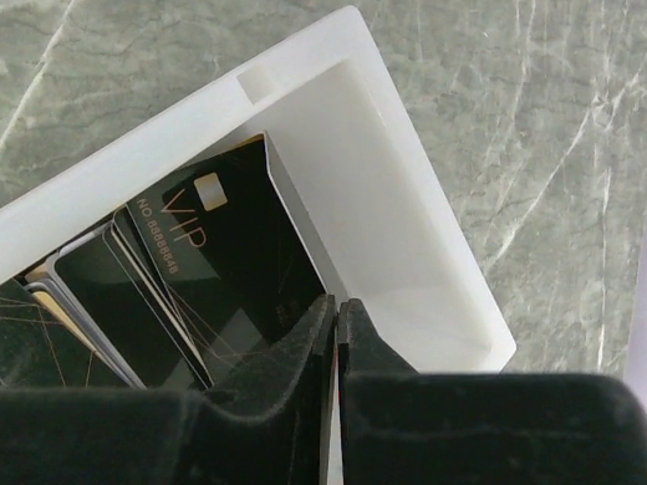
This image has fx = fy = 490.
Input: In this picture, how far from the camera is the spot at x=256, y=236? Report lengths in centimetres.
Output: 17cm
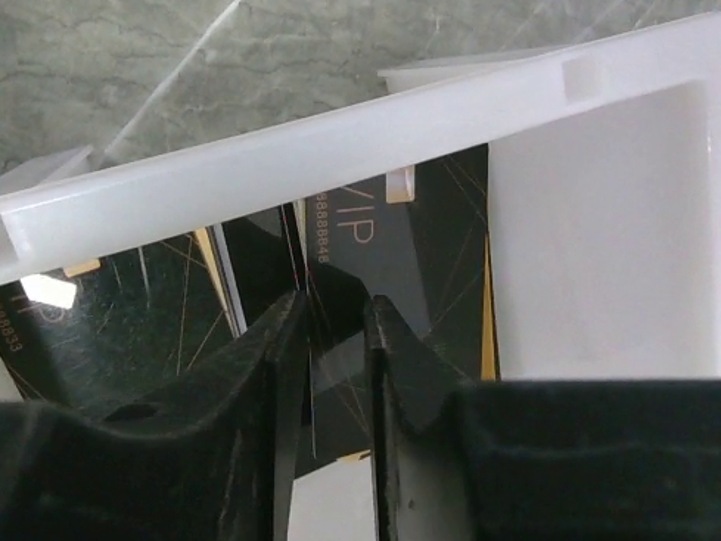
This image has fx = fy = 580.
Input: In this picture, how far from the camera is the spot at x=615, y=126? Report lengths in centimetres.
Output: 12cm
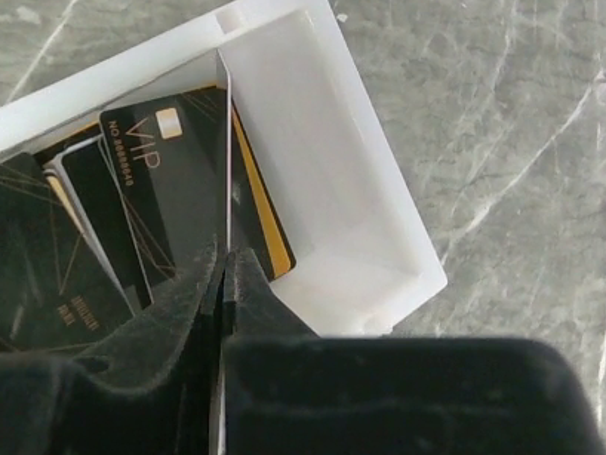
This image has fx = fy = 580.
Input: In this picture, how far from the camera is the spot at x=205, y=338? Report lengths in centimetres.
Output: 9cm
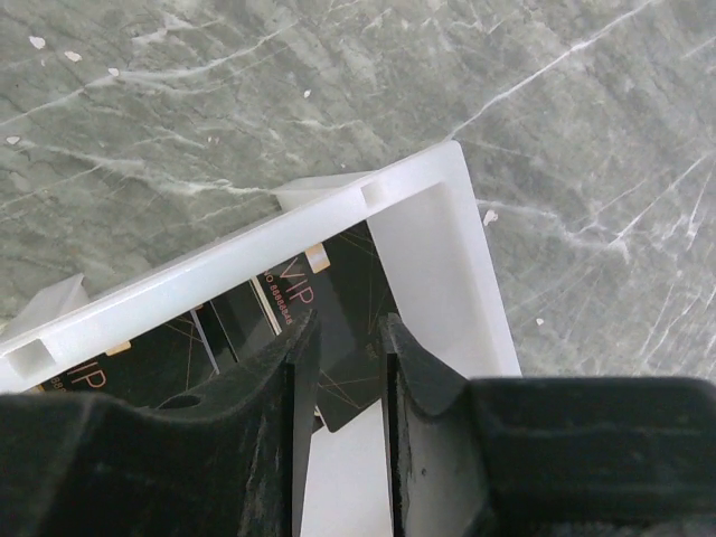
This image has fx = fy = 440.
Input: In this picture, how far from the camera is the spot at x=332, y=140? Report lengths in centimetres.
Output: 20cm
